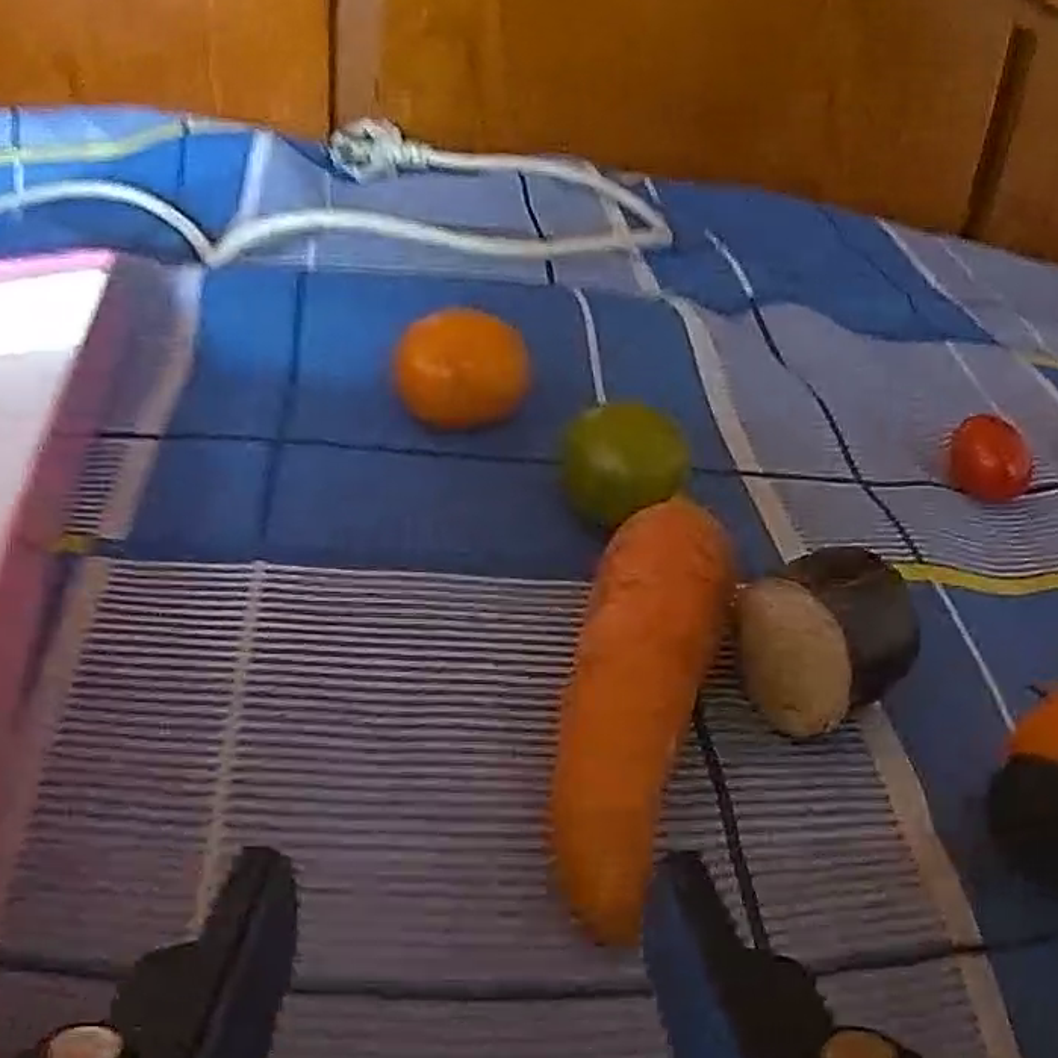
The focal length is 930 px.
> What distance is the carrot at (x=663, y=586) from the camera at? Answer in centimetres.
17.9
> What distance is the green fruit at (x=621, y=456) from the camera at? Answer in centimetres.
21.8
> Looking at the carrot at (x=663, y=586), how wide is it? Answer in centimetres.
2.3
